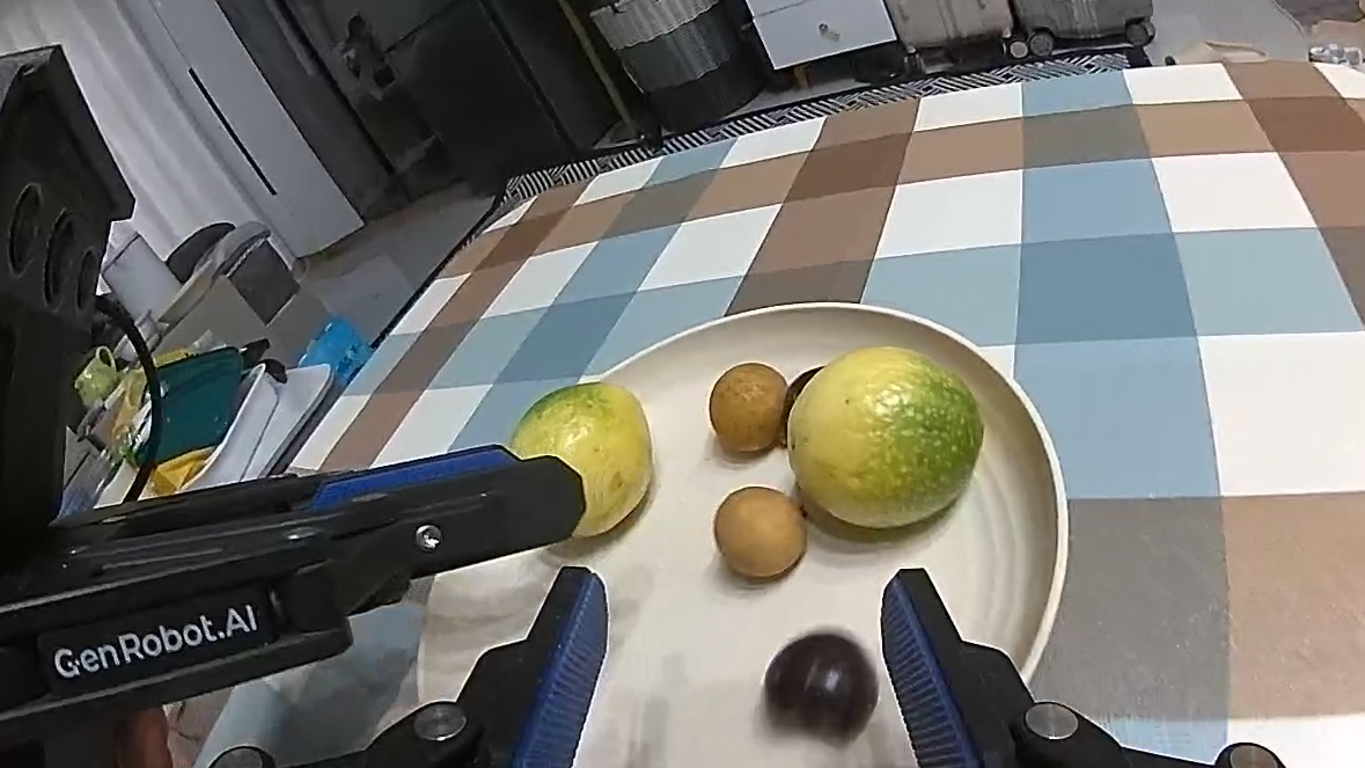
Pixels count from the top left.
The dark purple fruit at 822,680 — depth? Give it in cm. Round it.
Depth: 15 cm.

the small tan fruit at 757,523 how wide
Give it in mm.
My estimate is 25 mm.

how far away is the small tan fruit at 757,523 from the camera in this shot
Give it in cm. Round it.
Its depth is about 19 cm.

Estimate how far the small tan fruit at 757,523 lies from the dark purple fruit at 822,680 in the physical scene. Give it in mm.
It's about 51 mm.

